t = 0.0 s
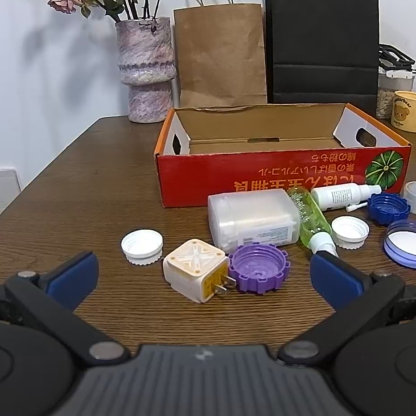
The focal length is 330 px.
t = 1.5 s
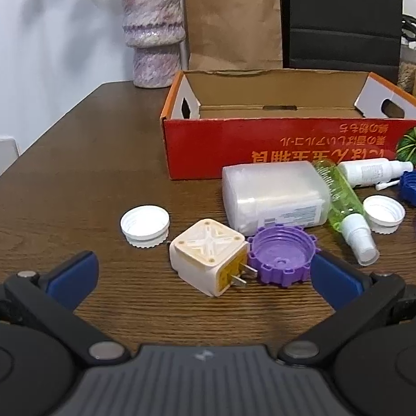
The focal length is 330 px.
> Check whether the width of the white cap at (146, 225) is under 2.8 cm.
no
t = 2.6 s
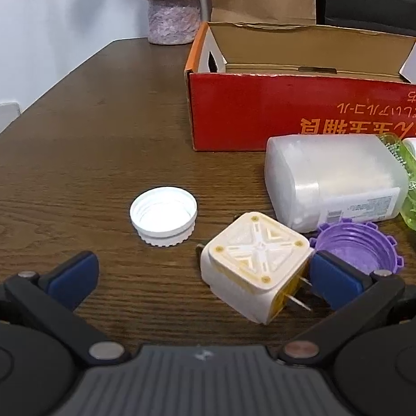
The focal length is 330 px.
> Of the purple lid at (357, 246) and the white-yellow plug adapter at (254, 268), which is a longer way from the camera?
purple lid
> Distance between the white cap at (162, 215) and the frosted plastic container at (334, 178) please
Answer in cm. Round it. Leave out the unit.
11
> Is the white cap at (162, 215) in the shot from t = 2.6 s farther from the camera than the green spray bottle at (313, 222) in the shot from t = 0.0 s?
no
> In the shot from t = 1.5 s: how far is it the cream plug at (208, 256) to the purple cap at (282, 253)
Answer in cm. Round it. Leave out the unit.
6
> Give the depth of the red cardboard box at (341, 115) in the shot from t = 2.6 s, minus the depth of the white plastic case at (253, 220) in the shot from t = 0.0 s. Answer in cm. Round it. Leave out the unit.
-6
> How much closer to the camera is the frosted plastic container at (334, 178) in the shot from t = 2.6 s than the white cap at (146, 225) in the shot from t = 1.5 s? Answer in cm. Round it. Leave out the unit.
9
